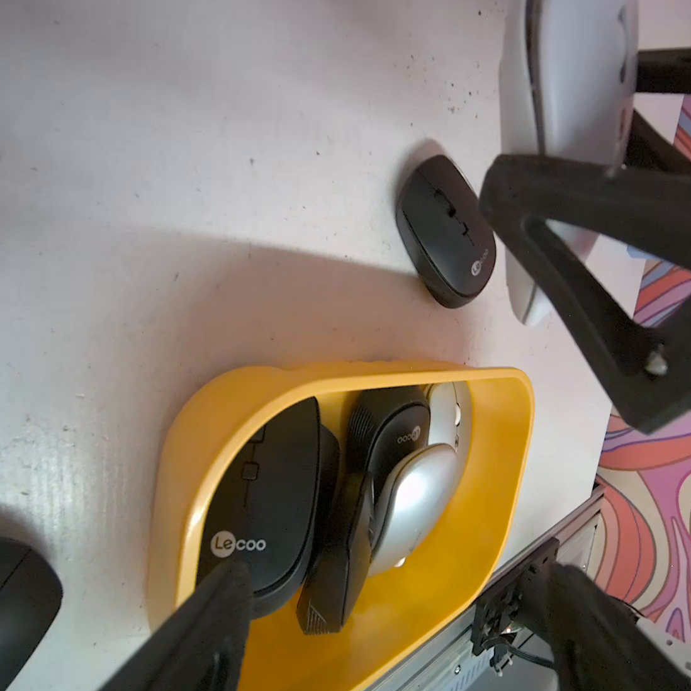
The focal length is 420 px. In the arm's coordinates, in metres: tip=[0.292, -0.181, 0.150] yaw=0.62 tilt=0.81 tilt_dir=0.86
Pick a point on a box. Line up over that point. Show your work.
Box: pixel (501, 489)
Going straight down, the gripper lands at: (173, 406)
Gap right in the picture ≈ 0.205 m
Gap up in the picture ≈ -0.116 m
Picture right, in the arm's axes = (cos(yaw), sin(yaw)) = (cos(0.62), sin(0.62)) = (0.814, 0.581)
Picture up, in the arm's axes = (-sin(yaw), cos(yaw)) = (-0.581, 0.814)
Move = gap right * picture right + gap up * picture up = 0.205 * (0.814, 0.581) + (-0.116) * (-0.581, 0.814) = (0.234, 0.025) m
Goal = tip + move = (0.292, -0.181) + (0.234, 0.025) = (0.526, -0.156) m
Length of the move = sqrt(0.234^2 + 0.025^2) = 0.235 m
Lined up before moving (within 0.02 m)? 0.235 >= 0.02, so no
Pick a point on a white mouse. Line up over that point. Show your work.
White mouse: pixel (573, 77)
Going straight down, the gripper lands at: (173, 406)
Gap right in the picture ≈ 0.071 m
Gap up in the picture ≈ 0.108 m
Picture right, in the arm's axes = (cos(yaw), sin(yaw)) = (cos(0.62), sin(0.62)) = (0.814, 0.581)
Picture up, in the arm's axes = (-sin(yaw), cos(yaw)) = (-0.581, 0.814)
Move = gap right * picture right + gap up * picture up = 0.071 * (0.814, 0.581) + 0.108 * (-0.581, 0.814) = (-0.005, 0.129) m
Goal = tip + move = (0.292, -0.181) + (-0.005, 0.129) = (0.287, -0.052) m
Length of the move = sqrt((-0.005)^2 + 0.129^2) = 0.129 m
Lined up before moving (within 0.02 m)? 0.129 >= 0.02, so no
